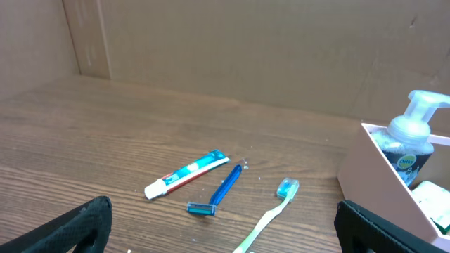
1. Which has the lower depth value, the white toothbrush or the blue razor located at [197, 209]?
blue razor
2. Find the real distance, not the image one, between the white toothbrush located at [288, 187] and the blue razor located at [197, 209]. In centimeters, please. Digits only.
13.4
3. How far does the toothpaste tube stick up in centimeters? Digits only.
2.1
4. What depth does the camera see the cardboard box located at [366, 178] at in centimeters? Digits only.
28.6
